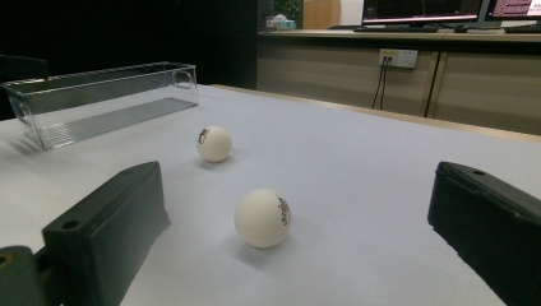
[INFO] true distance the white ball @ [213, 144] to the box @ [72, 107]: 20.8 cm.
[INFO] the ping-pong ball @ [262, 211] grasp width: 3.6 cm.
[INFO] farther object (the box @ [72, 107] | the white ball @ [213, 144]): The box.
